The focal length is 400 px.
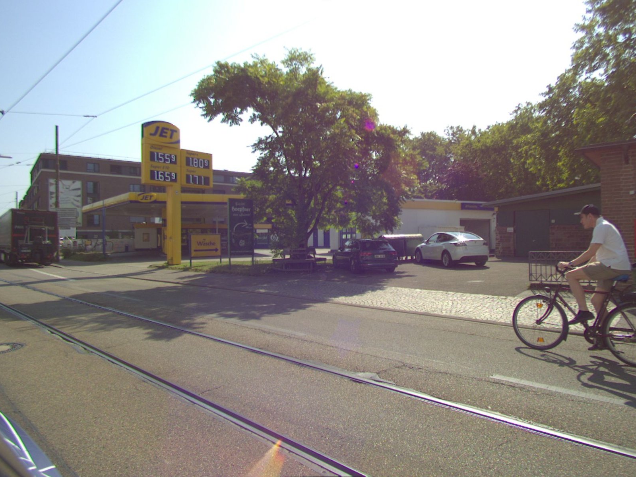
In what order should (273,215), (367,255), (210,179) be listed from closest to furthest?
(367,255) < (273,215) < (210,179)

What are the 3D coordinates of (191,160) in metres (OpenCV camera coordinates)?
(-7.44, -4.48, 23.63)

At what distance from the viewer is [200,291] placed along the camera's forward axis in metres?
12.7

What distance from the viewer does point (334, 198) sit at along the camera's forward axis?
22.1 m

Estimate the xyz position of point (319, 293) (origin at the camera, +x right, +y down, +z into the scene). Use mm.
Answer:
(61, 1551, 11465)

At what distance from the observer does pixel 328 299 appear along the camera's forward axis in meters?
10.4

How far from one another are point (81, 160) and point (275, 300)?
262 ft

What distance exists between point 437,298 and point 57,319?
28.0 ft

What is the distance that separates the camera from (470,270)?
53.6ft

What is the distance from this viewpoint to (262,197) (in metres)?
20.7

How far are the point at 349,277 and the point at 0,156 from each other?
31.3 metres

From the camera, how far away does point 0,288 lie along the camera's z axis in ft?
47.7

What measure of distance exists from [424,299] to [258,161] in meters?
12.2

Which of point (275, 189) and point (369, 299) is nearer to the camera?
point (369, 299)

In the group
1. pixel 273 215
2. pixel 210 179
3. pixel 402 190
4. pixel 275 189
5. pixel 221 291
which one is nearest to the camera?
pixel 221 291

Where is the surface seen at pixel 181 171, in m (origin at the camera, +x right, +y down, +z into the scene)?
(-7.92, -3.81, 23.27)

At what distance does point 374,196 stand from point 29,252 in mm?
24240

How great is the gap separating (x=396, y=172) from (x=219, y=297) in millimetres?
9997

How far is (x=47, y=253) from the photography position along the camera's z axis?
1077 inches

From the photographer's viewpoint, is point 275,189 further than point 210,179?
No

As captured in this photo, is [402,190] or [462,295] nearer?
[462,295]

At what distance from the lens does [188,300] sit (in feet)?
34.6

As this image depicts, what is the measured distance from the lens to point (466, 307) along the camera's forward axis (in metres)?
8.65
